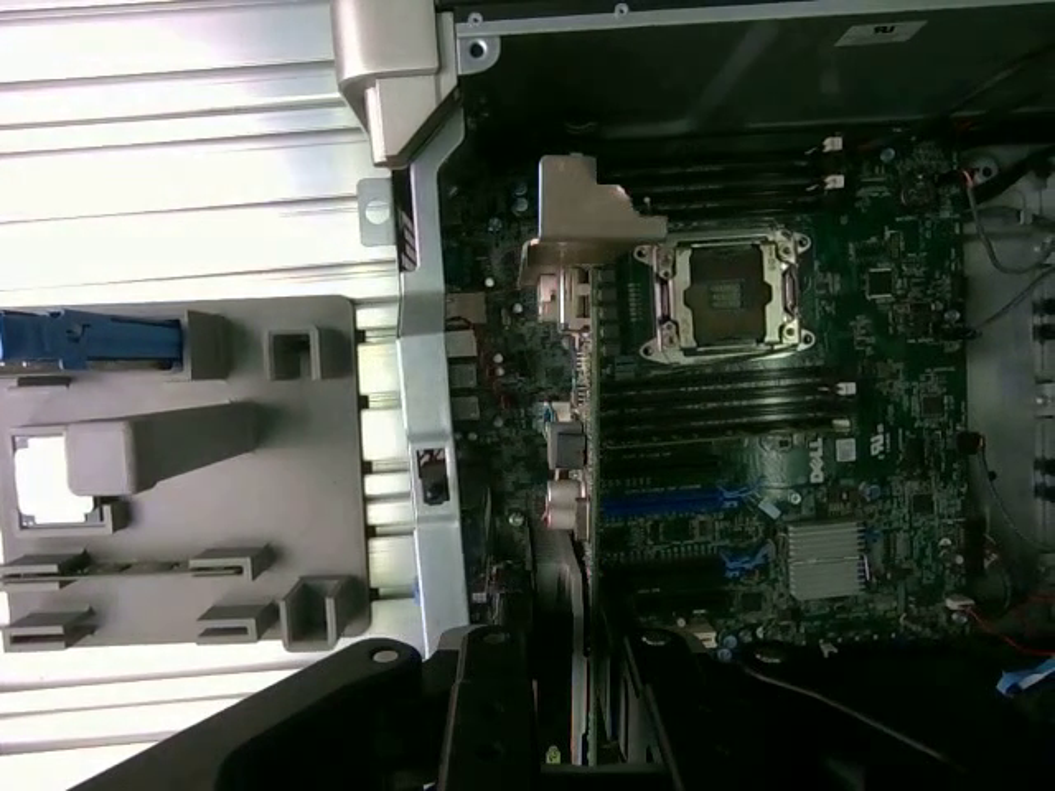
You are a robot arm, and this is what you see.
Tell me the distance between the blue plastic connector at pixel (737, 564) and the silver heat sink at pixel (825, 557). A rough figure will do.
Approximately 0.05 m.
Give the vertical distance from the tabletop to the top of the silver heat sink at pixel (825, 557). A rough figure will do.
It reaches 0.02 m.
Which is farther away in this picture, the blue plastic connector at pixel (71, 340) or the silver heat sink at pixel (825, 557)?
The silver heat sink is further.
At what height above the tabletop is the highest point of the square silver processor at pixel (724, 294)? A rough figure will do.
Its top is 0.02 m up.
